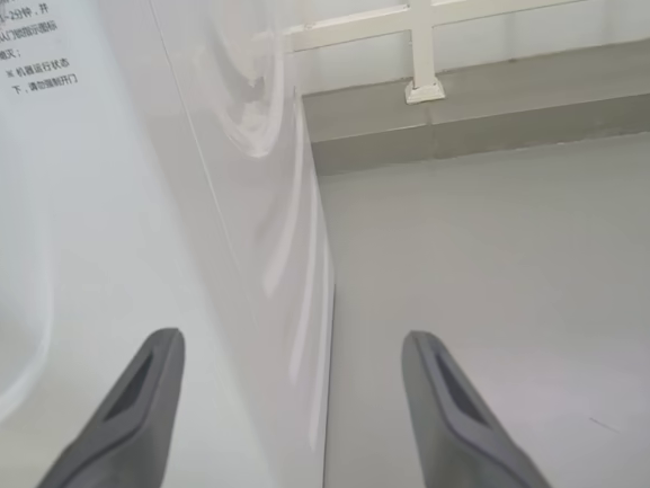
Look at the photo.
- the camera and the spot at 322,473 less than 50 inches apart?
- Yep.
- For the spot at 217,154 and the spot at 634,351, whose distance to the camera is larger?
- The spot at 634,351.
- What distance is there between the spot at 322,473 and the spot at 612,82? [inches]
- 33.9 inches.
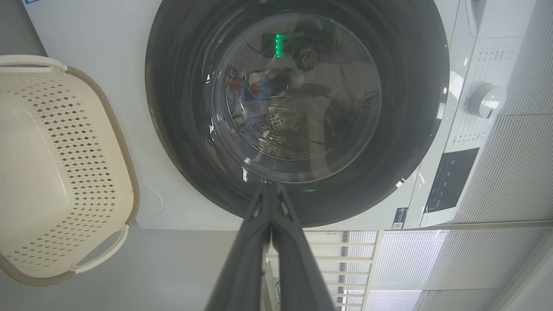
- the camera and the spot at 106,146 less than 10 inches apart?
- Nope.
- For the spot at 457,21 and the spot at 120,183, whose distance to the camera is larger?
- The spot at 120,183.
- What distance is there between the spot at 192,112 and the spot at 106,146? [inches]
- 7.5 inches.
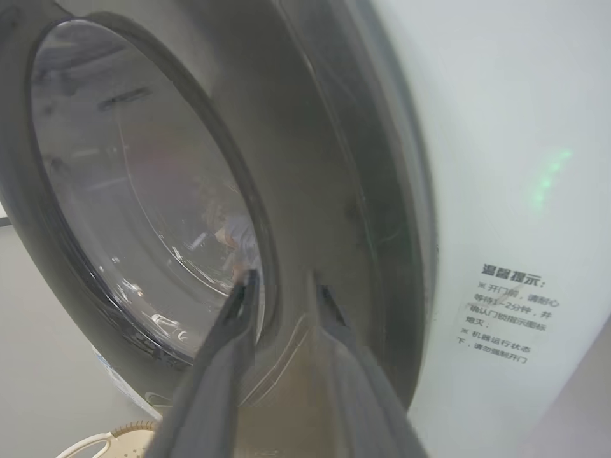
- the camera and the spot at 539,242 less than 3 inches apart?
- Nope.
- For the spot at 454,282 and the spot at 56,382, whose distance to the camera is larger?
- The spot at 56,382.
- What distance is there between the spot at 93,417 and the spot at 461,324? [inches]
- 28.1 inches.
